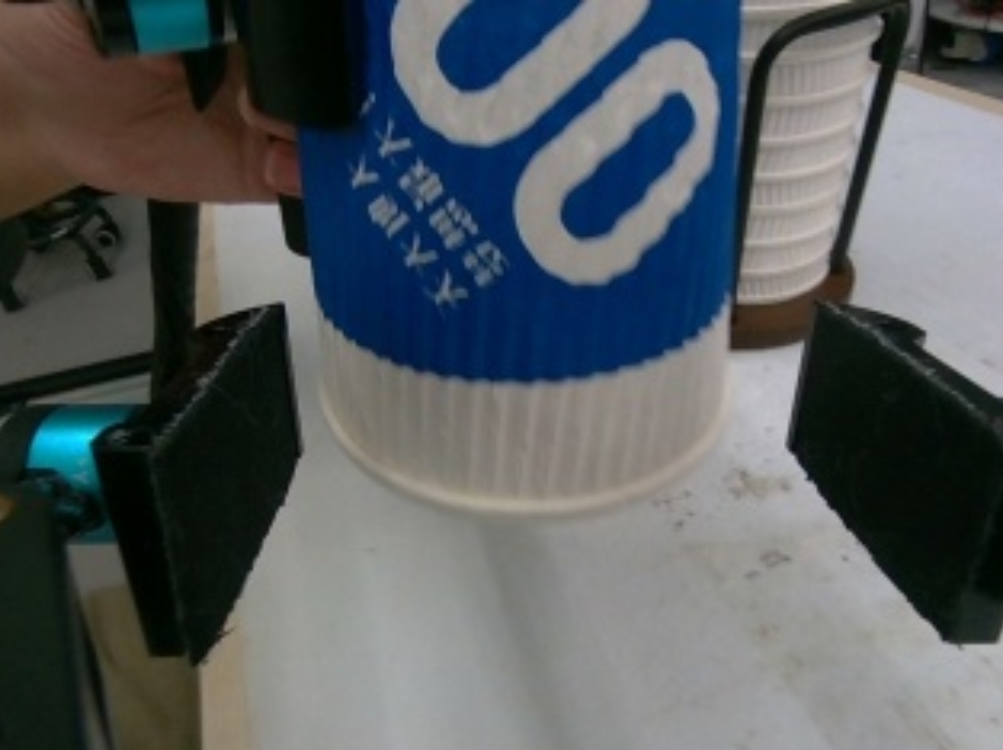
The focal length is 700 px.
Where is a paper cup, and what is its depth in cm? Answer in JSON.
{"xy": [520, 193], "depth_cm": 7.7}
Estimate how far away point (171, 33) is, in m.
0.088
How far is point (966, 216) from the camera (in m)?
0.364
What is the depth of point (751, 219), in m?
0.277
